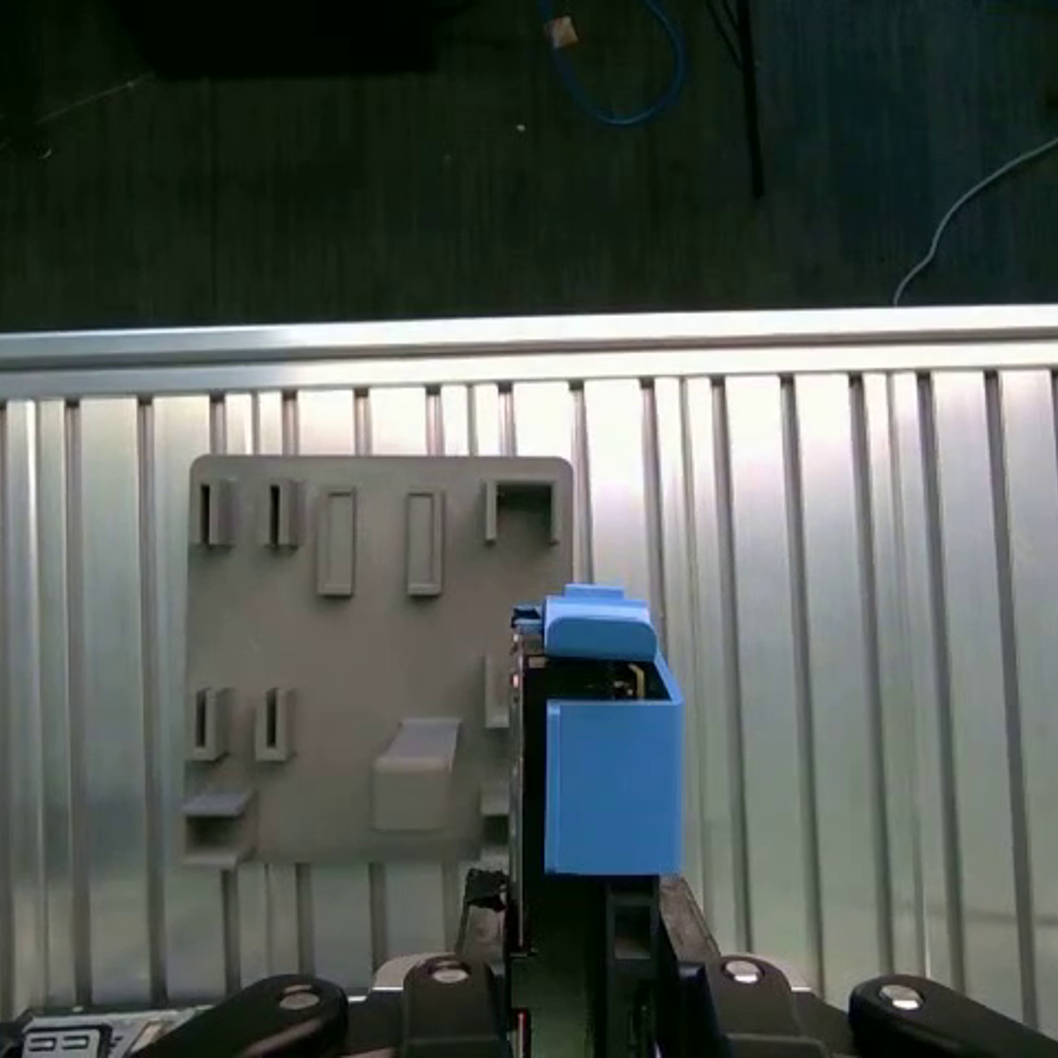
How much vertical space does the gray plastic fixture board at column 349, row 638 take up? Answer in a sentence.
The gray plastic fixture board at column 349, row 638 rises 14.5cm from the table.

